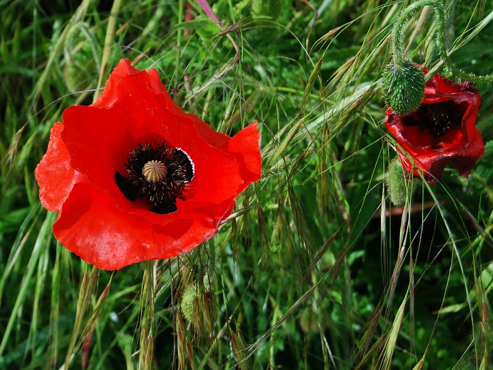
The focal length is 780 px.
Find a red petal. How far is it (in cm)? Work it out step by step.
Position in the image: (121, 232)
Endpoints: (56, 222), (211, 236)
Span in pixels = √((211 − 56)² + (236 − 222)²) = 156 px
True span ≈ 5.0 cm
Depth = focal length × true span / span in pixels = 780 × 5.0 / 156 = 25.0 cm
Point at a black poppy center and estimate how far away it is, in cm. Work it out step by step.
Position in the image: (156, 176)
Endpoints: (118, 187), (193, 165)
Span in pixels = √((193 − 118)² + (187 − 165)²) = 78 px
True span ≈ 2.9 cm
Depth = focal length × true span / span in pixels = 780 × 2.9 / 78 = 29.0 cm
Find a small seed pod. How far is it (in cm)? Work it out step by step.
Position in the image: (403, 87)
Endpoints: (404, 61), (405, 115)
Span in pixels = √((405 − 404)² + (115 − 61)²) = 54 px
True span ≈ 1.8 cm
Depth = focal length × true span / span in pixels = 780 × 1.8 / 54 = 26.0 cm
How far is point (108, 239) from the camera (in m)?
0.25
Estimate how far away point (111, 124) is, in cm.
27.7
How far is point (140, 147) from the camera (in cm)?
29.5
